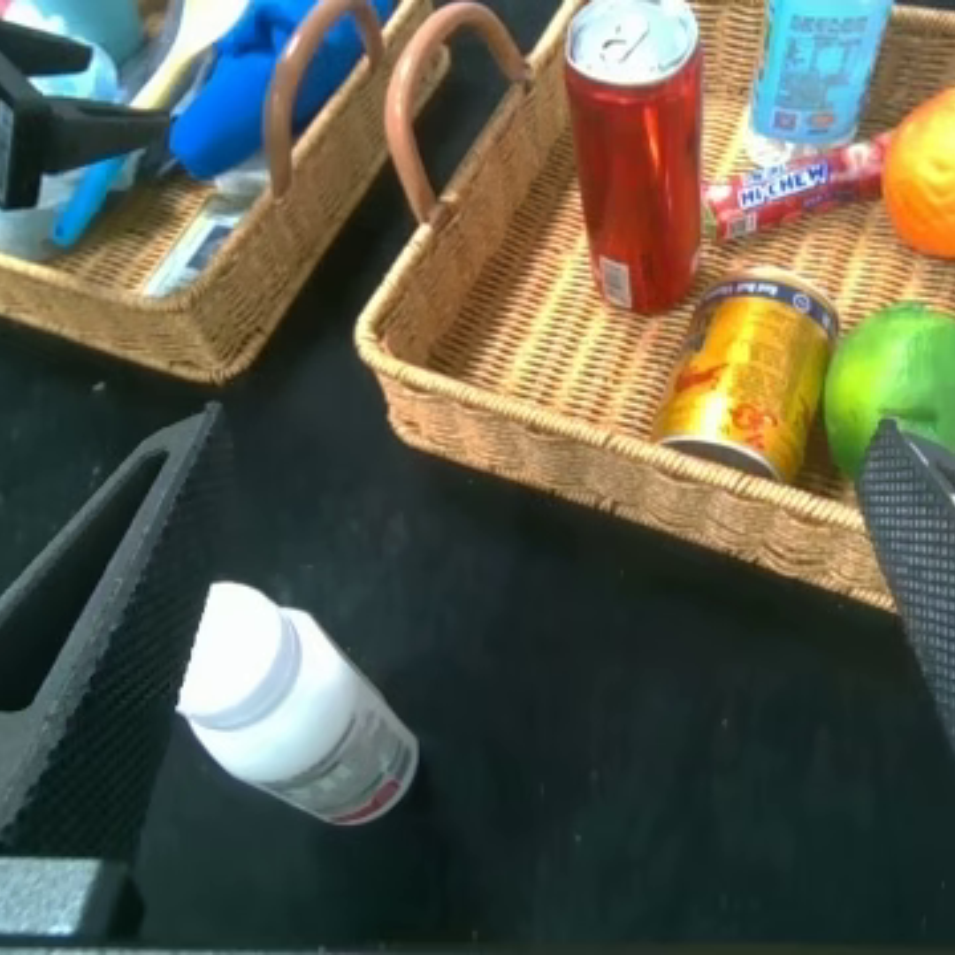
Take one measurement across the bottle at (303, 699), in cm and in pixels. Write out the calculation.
Actual size ≈ 5.3 cm
Endpoints: (259, 788), (333, 641)
Size in the image = √((333 − 259)² + (788 − 641)²) = 165 px
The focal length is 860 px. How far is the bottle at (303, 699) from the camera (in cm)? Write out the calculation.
Distance = focal length × actual size / size in the image = 860 × 5.3 / 165 = 27.6 cm
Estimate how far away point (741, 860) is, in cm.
32.8
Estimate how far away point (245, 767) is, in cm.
26.7
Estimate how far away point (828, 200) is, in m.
0.460
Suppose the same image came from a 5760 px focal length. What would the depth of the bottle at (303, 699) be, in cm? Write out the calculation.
Distance = focal length × actual size / size in the image = 5760 × 5.3 / 165 = 185.0 cm
